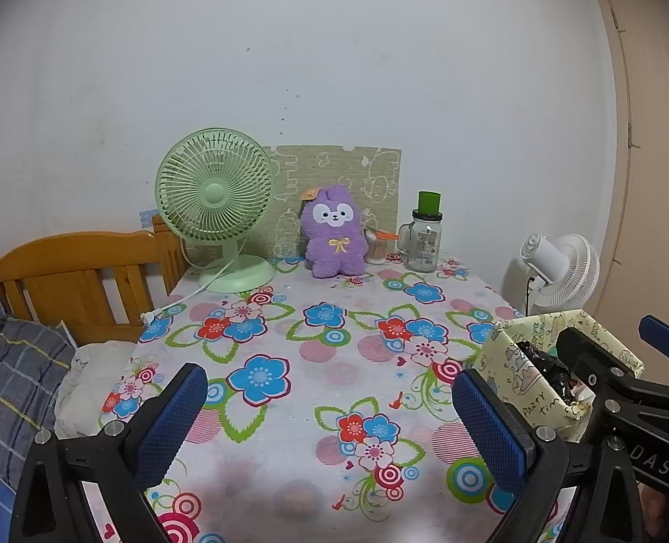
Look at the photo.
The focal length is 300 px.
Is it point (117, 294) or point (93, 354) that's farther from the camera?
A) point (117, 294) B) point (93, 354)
A
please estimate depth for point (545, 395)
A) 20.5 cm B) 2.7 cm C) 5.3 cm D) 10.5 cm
A
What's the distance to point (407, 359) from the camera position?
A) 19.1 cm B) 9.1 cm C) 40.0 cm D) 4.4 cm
C
